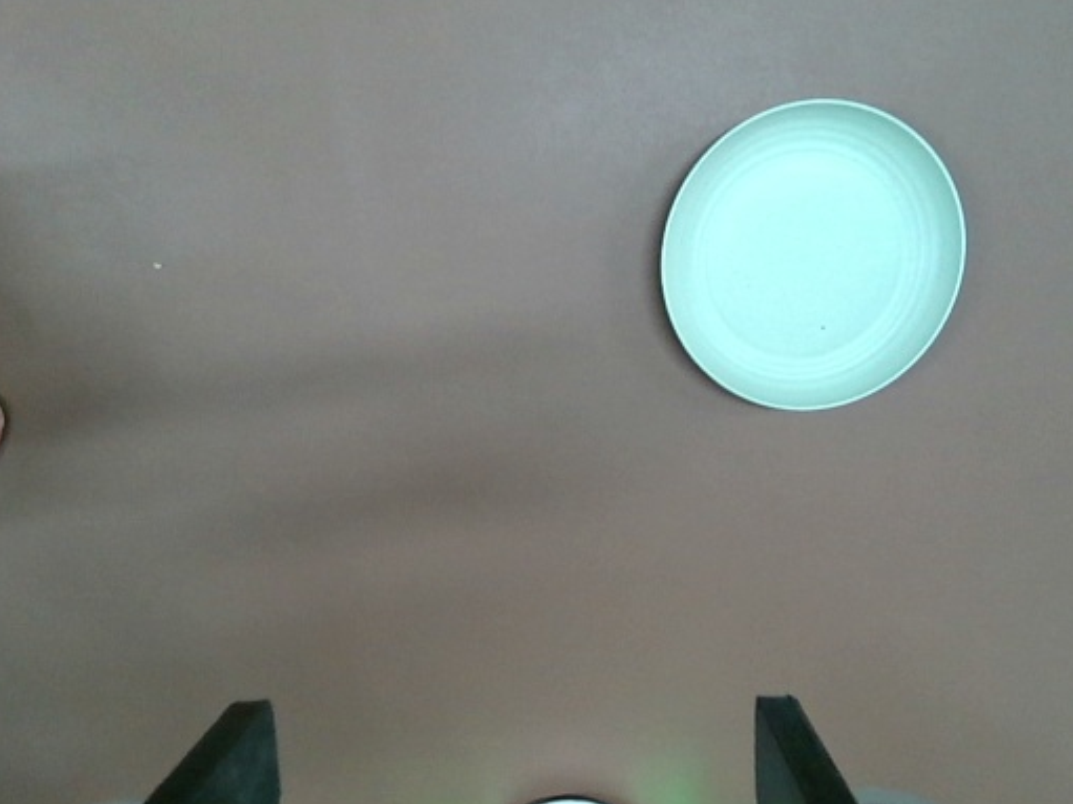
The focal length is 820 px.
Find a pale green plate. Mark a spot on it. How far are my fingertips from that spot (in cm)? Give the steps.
Where the fingertips would meet: pixel (516, 712), depth ≈ 16.4 cm
Pale green plate: pixel (813, 240), depth ≈ 60.6 cm
Ahead = object depth - fingertip depth = 60.6 - 16.4 = 44.2 cm
Right of the fingertips ≈ 19.3 cm
Down from the fingertips ≈ -19.2 cm
Straight-line distance = √(ahead² + right² + down²) = √(44.2² + 19.3² + (-19.2)²) = 51.9 cm
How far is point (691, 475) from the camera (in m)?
0.658
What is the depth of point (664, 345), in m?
0.629
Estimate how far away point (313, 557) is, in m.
0.675
